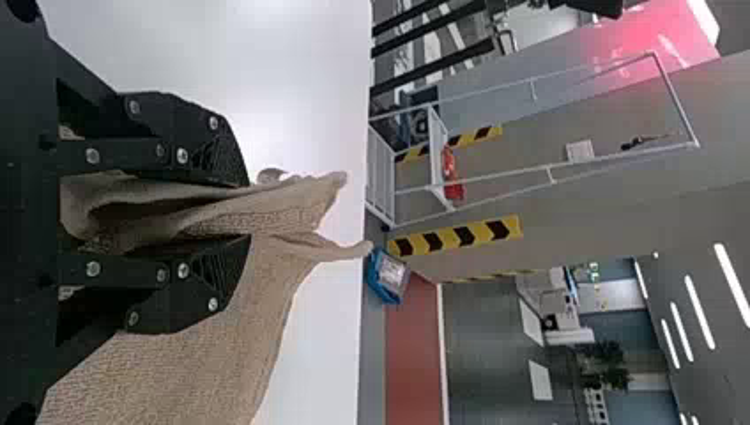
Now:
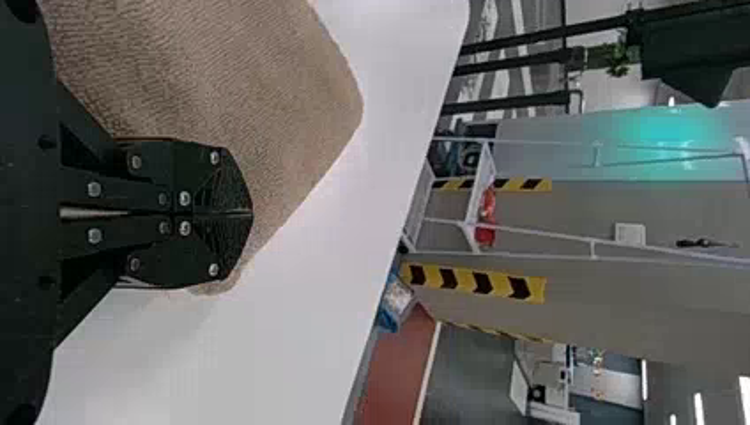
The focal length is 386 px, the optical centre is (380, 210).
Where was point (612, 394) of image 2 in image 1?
[616, 301]
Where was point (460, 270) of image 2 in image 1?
[441, 230]
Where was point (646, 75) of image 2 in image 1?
[552, 4]
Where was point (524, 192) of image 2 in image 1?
[478, 142]
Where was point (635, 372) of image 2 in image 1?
[631, 276]
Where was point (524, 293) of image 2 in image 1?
[503, 232]
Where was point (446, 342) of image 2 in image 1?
[451, 300]
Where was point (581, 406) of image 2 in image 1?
[592, 322]
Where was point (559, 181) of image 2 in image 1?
[507, 123]
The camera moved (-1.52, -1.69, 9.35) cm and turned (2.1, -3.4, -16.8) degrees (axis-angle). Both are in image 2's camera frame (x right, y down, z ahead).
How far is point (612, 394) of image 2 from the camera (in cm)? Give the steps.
In image 1: (616, 301)
Lens distortion: small
Corrected for the turn = (616, 301) rotated by (-2.1, 3.4, 16.8) degrees = (611, 391)
Shift in y = 391 - 394 = -3 px, too small to triangulate
Depth ≈ 1043.8 cm
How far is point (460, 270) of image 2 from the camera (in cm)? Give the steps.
In image 1: (441, 230)
Lens distortion: small
Corrected for the turn = (441, 230) rotated by (-2.1, 3.4, 16.8) degrees = (454, 265)
Shift in x = 454 - 460 = -6 px, too small to triangulate
Depth ≈ 209.0 cm
